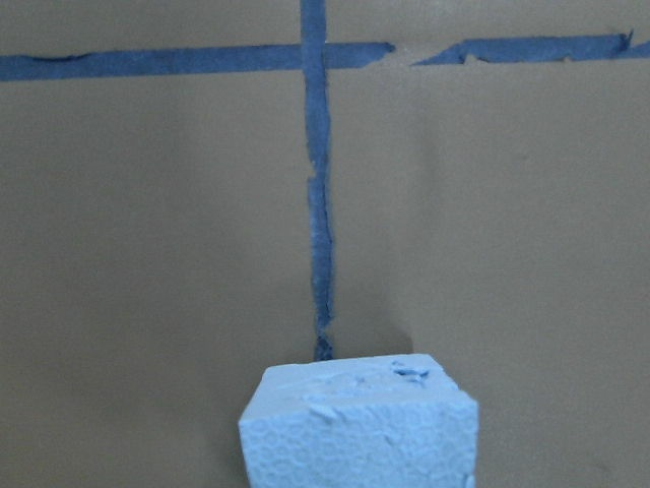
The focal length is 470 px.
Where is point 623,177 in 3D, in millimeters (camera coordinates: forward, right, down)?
(190, 120, -28)

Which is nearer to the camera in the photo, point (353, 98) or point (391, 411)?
point (391, 411)

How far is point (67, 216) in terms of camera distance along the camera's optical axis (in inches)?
7.18

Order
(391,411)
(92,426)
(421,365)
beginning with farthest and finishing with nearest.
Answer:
1. (92,426)
2. (421,365)
3. (391,411)

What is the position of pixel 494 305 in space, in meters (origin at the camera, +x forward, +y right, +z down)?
(0.187, 0.067, 0.023)

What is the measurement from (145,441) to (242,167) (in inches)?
4.42

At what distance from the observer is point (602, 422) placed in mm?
188

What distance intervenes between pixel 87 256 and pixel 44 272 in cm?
1.8

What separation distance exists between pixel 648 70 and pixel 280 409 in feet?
0.64

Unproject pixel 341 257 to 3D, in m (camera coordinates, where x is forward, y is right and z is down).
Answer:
(0.185, 0.006, 0.004)

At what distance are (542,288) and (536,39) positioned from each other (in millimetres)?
100

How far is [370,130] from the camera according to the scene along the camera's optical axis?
0.19 meters

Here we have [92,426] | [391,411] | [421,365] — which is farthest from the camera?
[92,426]

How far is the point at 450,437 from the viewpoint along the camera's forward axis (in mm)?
125

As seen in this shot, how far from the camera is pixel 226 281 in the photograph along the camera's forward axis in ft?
0.60

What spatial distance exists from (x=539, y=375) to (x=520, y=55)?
0.13 metres

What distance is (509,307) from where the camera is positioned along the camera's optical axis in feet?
0.61

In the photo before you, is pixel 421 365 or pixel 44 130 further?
pixel 44 130

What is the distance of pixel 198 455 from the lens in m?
0.18

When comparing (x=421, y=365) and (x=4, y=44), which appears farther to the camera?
(x=4, y=44)

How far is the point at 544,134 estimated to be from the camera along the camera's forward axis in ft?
0.62

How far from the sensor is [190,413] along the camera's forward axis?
18.3 cm

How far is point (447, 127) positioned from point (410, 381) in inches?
3.99
